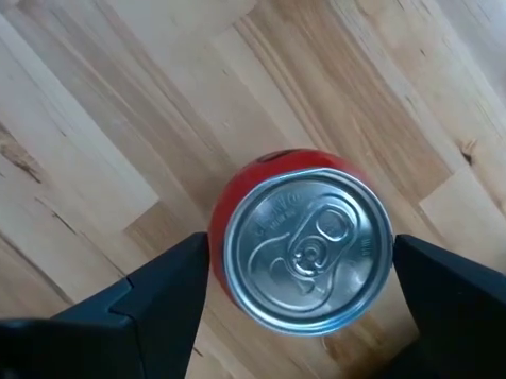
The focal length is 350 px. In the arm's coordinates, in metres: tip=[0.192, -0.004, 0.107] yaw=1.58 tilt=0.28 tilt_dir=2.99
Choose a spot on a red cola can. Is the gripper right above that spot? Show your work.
Red cola can: at (300, 229)
Going straight down, the gripper lands at: (310, 246)
Error right in the picture ≈ -0.003 m
Error up in the picture ≈ 0.006 m
Picture right, in the arm's axes = (cos(yaw), sin(yaw)) = (cos(1.58), sin(1.58)) = (-0.009, 1.000)
Picture up, in the arm's axes = (-sin(yaw), cos(yaw)) = (-1.000, -0.009)
Move = error right * picture right + error up * picture up = -0.003 * (-0.009, 1.000) + 0.006 * (-1.000, -0.009) = (-0.006, -0.003) m
Goal = tip + move = (0.192, -0.004) + (-0.006, -0.003) = (0.186, -0.007) m
Length of the move = sqrt((-0.006)^2 + (-0.003)^2) = 0.007 m
Lined up (within 0.02 m)? 0.007 < 0.02, so yes
